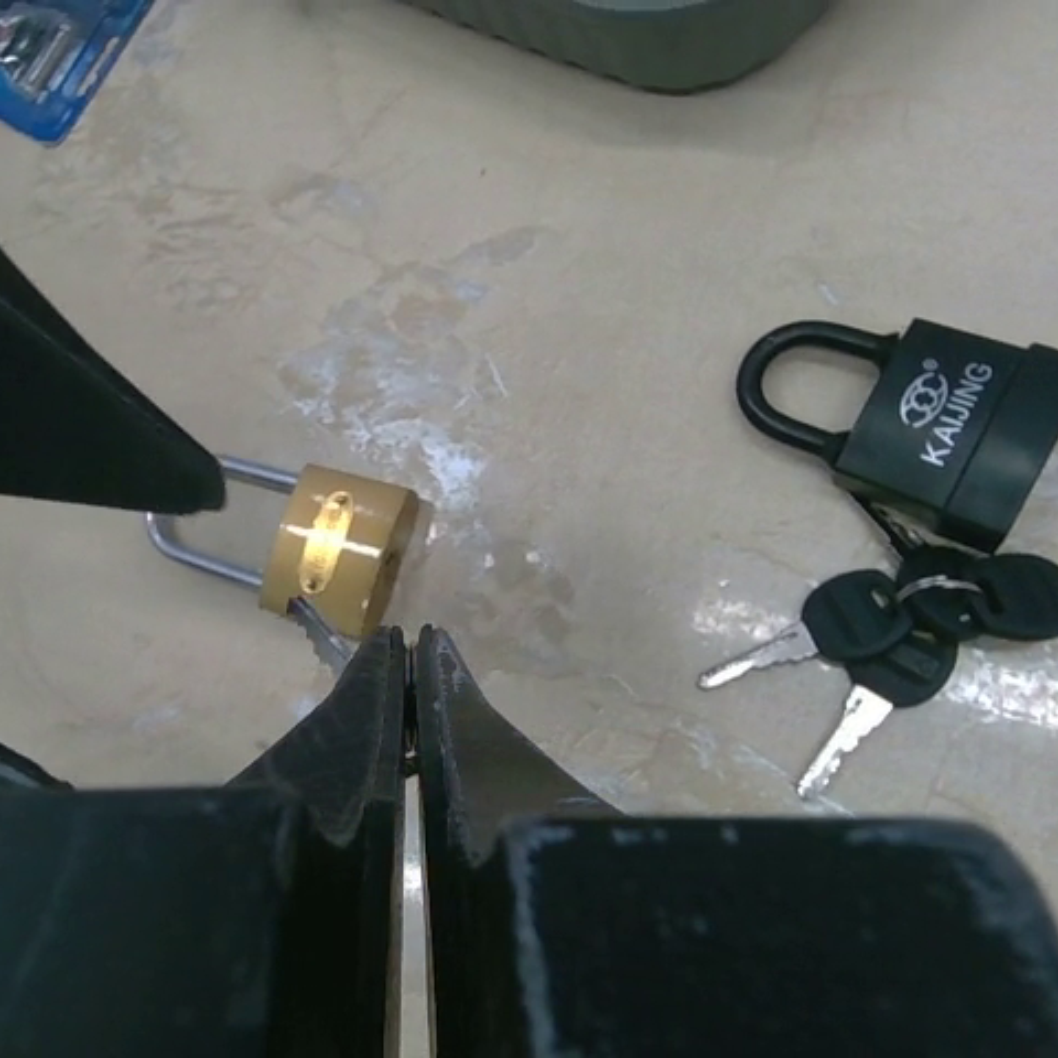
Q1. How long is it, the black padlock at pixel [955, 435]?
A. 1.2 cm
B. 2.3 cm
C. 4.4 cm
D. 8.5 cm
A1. D

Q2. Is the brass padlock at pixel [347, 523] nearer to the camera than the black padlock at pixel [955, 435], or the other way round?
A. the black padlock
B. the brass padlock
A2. A

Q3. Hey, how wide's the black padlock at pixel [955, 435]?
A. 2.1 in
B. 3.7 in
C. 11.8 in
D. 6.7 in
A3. A

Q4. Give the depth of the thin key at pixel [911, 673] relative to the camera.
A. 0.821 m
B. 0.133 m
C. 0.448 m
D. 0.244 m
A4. D

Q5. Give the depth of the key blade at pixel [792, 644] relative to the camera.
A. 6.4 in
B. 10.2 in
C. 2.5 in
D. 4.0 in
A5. B

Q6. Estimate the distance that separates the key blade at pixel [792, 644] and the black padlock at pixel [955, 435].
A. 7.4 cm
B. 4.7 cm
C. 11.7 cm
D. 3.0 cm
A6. A

